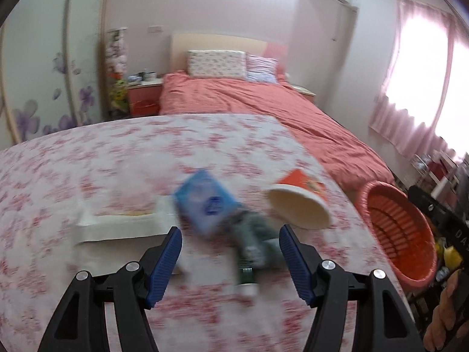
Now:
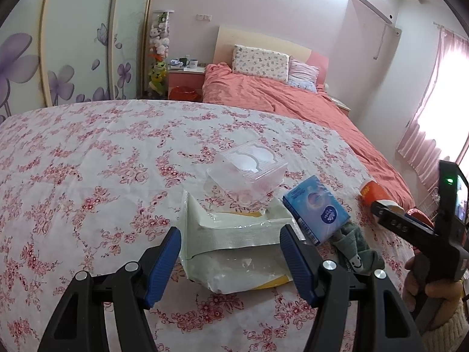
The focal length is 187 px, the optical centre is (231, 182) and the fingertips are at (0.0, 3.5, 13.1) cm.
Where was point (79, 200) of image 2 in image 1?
[31, 220]
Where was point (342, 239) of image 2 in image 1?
[233, 229]
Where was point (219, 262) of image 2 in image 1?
[87, 252]
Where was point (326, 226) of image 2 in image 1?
[209, 218]
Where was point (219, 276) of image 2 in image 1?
[90, 263]
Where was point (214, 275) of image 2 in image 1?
[86, 262]
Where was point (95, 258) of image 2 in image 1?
[37, 260]
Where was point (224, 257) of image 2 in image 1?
[93, 248]
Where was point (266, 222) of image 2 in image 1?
[131, 219]
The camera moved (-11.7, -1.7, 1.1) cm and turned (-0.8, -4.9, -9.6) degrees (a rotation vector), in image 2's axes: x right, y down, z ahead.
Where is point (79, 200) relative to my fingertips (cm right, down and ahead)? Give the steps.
Same point in image 1: (31, 220)
Lens distortion: too large to triangulate
Depth ≈ 16.6 cm
Right of the camera ≈ -17.9 cm
Down from the camera ≈ 2.1 cm
From the fingertips = (right, down, depth) - fingertips = (-17.9, 2.1, 16.6) - (0.0, 3.5, 13.1) = (-17.9, -1.4, 3.5) cm
Would the fingertips close on that exact spot? no
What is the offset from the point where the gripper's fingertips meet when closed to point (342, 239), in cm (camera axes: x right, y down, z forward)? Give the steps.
Same point in image 1: (233, 229)
Lens distortion: too large to triangulate
Depth ≈ 17.8 cm
Right of the camera ≈ 12.6 cm
Down from the camera ≈ 6.4 cm
From the fingertips = (right, down, depth) - fingertips = (12.6, 6.4, 17.8) - (0.0, 3.5, 13.1) = (12.6, 2.9, 4.7) cm
Would the fingertips close on that exact spot? no
